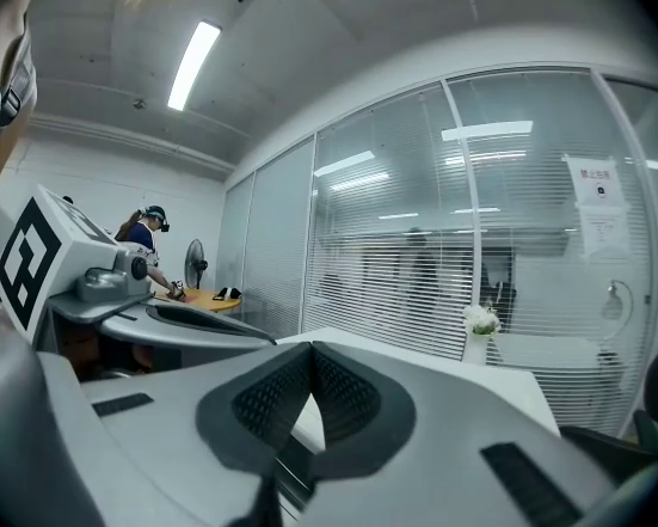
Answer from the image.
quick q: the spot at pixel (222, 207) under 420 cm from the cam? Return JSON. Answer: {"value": true}
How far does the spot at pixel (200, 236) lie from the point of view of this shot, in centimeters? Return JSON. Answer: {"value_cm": 244.5}
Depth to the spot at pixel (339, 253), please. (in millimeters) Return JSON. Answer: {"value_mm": 1165}
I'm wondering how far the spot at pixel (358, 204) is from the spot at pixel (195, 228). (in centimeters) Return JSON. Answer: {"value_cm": 265.5}
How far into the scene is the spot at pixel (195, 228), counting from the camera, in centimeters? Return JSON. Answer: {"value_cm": 239.2}
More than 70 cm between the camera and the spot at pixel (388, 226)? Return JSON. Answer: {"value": true}
